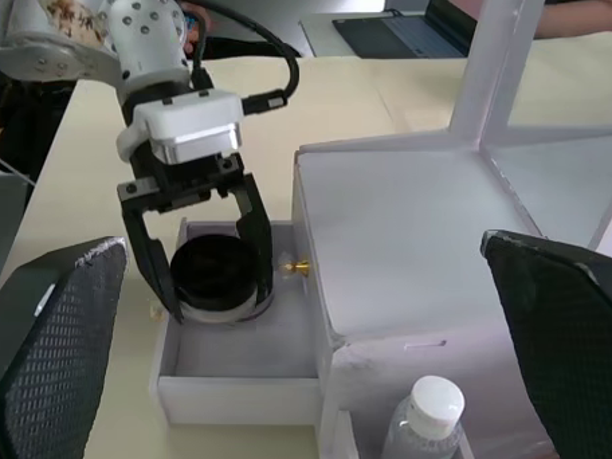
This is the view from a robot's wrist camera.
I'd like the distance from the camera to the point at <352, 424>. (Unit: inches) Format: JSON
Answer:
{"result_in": 12.0}
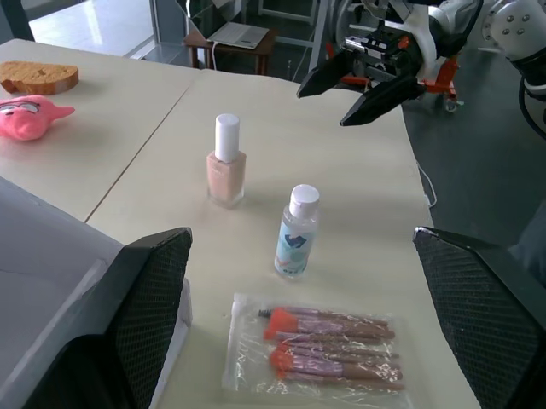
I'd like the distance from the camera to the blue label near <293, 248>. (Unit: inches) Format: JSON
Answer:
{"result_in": 11.9}
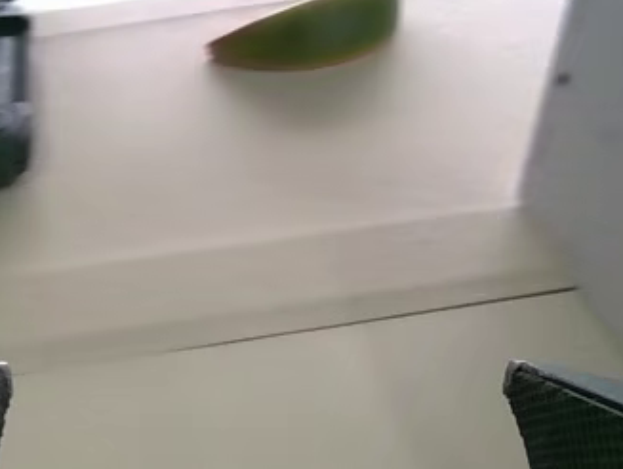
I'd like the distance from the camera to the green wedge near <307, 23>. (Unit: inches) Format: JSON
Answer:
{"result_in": 19.2}
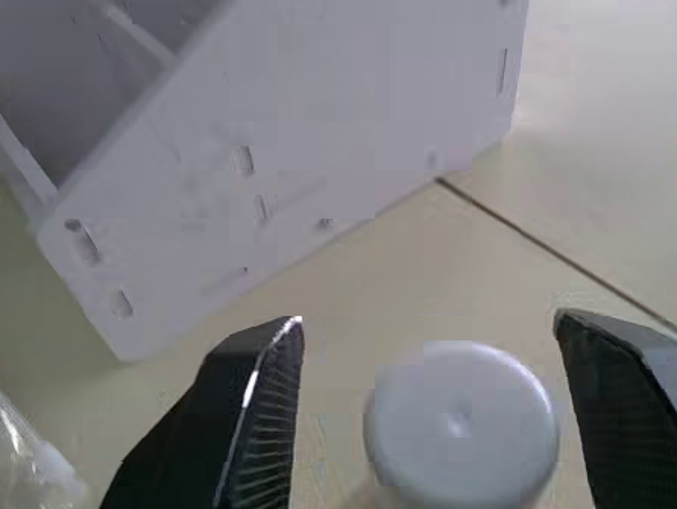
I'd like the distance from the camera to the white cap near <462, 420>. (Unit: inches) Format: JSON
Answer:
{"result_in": 3.4}
